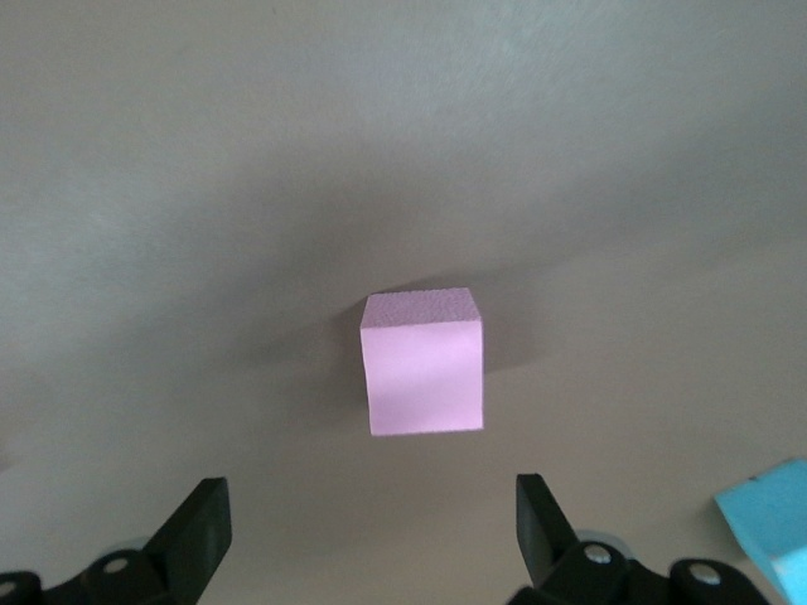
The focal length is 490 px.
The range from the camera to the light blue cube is 32.5cm.
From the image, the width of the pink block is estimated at 5.7cm.
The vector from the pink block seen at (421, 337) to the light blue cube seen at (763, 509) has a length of 27.8cm.
